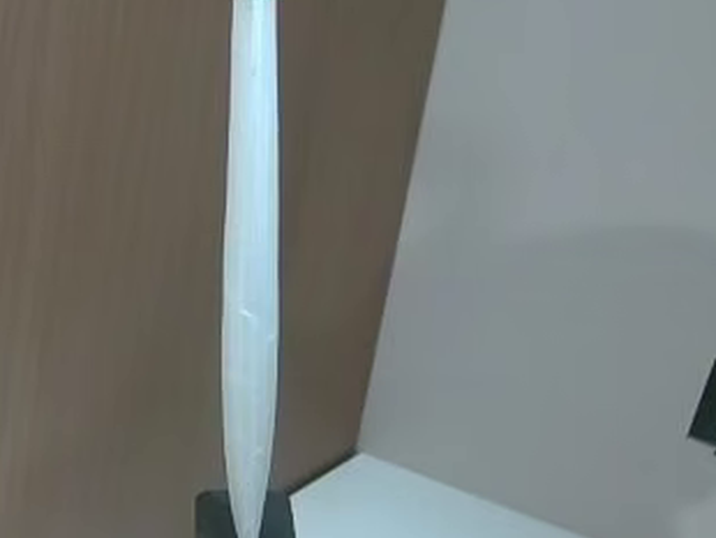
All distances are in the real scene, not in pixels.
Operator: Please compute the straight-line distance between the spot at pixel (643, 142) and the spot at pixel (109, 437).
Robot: about 44.6 cm
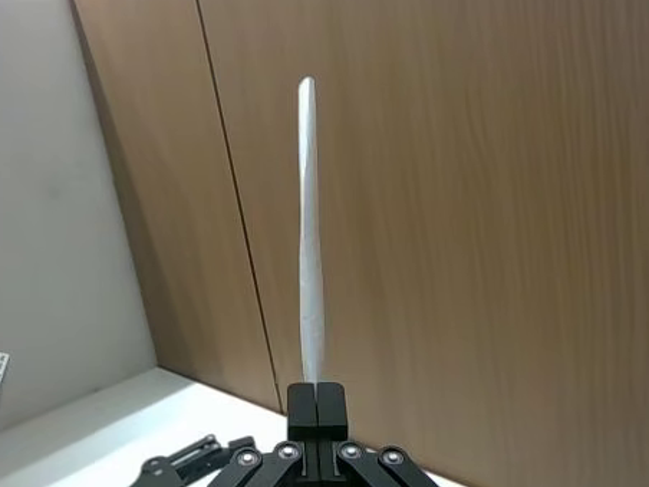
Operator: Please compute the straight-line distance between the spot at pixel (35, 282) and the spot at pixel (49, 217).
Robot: about 10.7 cm
